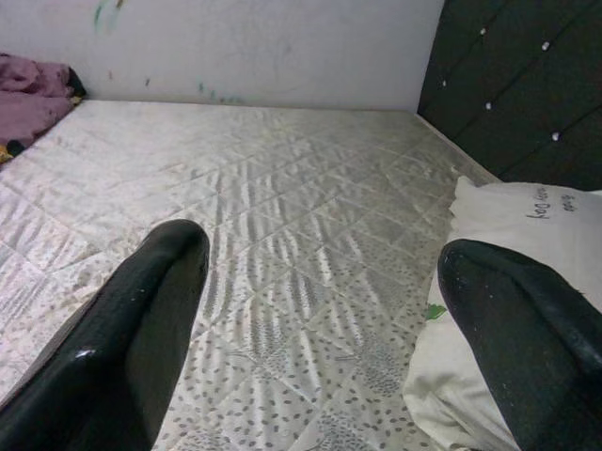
Query: Is the camera more than 300 mm away from the point at x=389, y=249? Yes or no?
Result: Yes.
Query: Need depth of the point at x=230, y=106 from the camera.
Result: 1341 mm.
Query: Distance between the point at x=160, y=196 and the point at x=533, y=394 please
Result: 845 mm.
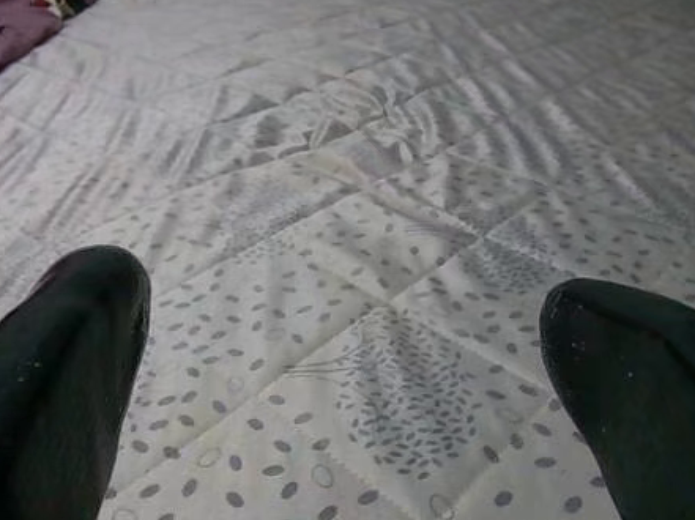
Query: Is the camera more than 240 mm away from the point at x=416, y=137? Yes or no?
Result: Yes.
Query: Need depth of the point at x=560, y=185 from the camera.
Result: 478 mm.
Query: Distance between the point at x=416, y=137 and the point at x=8, y=380 please
Result: 507 mm.
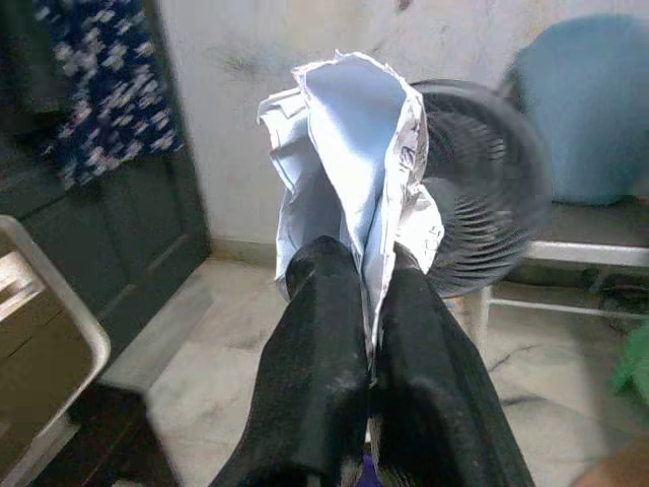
Query: Is the camera more than 1000 mm away from the point at x=506, y=213? Yes or no?
Result: No.
Query: Need depth of the point at x=59, y=78 from the camera.
Result: 824 mm.
Query: Distance between the point at x=59, y=78 and the point at x=562, y=108 please
Result: 1097 mm.
